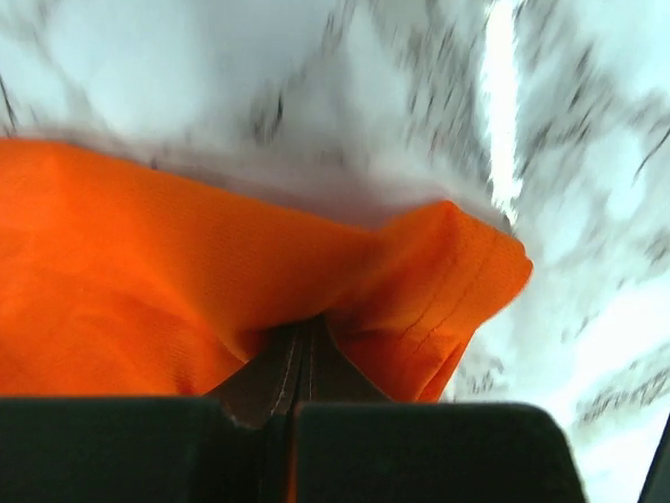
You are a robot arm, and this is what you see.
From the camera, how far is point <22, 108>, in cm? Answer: I'd say 11.6 cm.
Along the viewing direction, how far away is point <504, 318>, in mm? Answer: It's about 147 mm away.
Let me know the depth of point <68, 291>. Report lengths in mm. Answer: About 148 mm from the camera.
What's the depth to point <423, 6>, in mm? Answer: I'd say 100 mm.
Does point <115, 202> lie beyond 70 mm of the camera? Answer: Yes
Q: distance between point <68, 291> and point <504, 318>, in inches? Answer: That's roughly 5.7 in.
